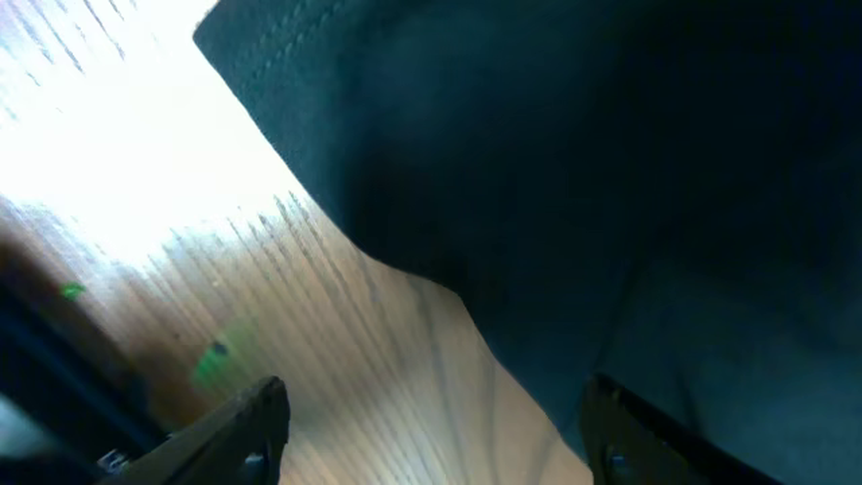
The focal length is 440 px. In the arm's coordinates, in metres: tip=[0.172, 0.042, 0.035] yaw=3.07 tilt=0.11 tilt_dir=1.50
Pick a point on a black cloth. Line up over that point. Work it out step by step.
Black cloth: pixel (582, 155)
Spot straight below the gripper: (432, 269)
Gap right in the picture ≈ 0.039 m
Gap up in the picture ≈ 0.037 m
Picture right, in the arm's axes = (cos(yaw), sin(yaw)) = (cos(3.07), sin(3.07)) = (-0.997, 0.072)
Picture up, in the arm's axes = (-sin(yaw), cos(yaw)) = (-0.072, -0.997)
Move = gap right · picture right + gap up · picture up = 0.039 · (-0.997, 0.072) + 0.037 · (-0.072, -0.997) = (-0.042, -0.034) m
Target = tip + move = (0.172, 0.042) + (-0.042, -0.034) = (0.130, 0.008) m
Distance to move = √((-0.042)² + (-0.034)²) = 0.054 m
Lined up before the move (within 0.02 m)? 0.054 ≥ 0.02, so no
